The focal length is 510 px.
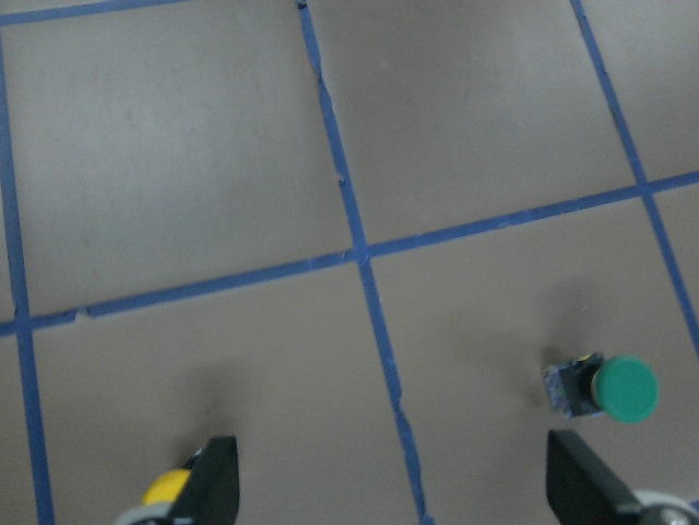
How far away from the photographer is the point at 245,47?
0.410m

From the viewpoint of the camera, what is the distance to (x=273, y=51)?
1.348 feet

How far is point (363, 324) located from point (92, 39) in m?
0.308

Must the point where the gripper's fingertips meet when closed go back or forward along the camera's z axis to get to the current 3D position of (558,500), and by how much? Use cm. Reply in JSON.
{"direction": "back", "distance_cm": 2.2}

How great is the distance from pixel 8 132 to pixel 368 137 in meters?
0.271

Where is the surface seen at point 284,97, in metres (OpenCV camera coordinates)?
(-0.053, -0.130, 0.403)

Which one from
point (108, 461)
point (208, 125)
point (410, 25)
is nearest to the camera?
point (108, 461)

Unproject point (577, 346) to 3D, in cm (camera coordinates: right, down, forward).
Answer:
(16.8, 6.2, 37.9)

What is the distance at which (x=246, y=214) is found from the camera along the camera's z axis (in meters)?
0.379

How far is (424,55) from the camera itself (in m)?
0.423

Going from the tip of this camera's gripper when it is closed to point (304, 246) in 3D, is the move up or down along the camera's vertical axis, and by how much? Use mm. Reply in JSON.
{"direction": "up", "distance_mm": 69}

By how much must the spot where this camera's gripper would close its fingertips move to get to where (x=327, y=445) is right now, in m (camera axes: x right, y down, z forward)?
(-0.029, 0.068, 0.188)

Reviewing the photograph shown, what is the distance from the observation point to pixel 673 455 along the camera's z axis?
36.8 centimetres

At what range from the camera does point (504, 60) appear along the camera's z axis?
429mm

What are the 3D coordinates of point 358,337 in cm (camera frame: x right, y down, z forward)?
(0.5, 5.4, 36.6)

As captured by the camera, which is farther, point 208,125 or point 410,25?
point 410,25

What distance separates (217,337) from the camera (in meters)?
0.357

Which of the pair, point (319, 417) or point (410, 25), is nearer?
point (319, 417)

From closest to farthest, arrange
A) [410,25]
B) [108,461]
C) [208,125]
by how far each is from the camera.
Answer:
1. [108,461]
2. [208,125]
3. [410,25]

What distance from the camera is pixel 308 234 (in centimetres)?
38.0

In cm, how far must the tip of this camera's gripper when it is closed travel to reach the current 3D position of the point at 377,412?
20.1

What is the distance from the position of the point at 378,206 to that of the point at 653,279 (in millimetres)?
223

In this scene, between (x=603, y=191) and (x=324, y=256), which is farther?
(x=603, y=191)

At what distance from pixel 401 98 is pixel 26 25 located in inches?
11.87

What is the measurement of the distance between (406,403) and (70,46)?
1.231 feet

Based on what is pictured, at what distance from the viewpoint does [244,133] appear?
39.3 centimetres

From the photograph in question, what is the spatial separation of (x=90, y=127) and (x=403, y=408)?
312mm
